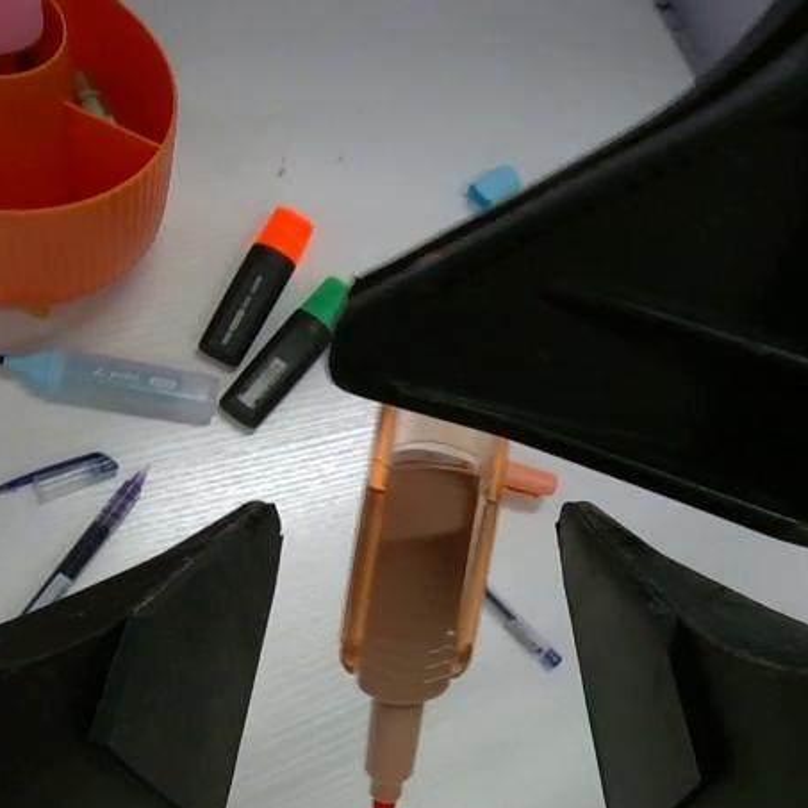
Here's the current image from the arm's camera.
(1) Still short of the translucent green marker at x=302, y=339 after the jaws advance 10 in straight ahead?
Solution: no
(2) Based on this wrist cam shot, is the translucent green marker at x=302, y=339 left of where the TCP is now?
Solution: yes
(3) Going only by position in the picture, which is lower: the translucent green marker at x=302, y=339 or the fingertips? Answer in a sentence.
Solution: In the picture, the fingertips appear lower than the translucent green marker at x=302, y=339.
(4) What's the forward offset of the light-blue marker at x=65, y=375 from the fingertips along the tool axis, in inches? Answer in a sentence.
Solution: Depth-wise, along the approach, the light-blue marker at x=65, y=375 lies in front of the fingers by 6.0 in.
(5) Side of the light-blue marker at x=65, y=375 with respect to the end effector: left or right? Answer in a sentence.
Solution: Aligning the TCP with the light-blue marker at x=65, y=375 requires a shift to the left.
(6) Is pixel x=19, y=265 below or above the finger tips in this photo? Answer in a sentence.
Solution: In the photo, pixel x=19, y=265 is above the finger tips.
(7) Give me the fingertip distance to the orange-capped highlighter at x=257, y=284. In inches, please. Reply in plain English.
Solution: Distance from the fingertips to the orange-capped highlighter at x=257, y=284: 10.9 in.
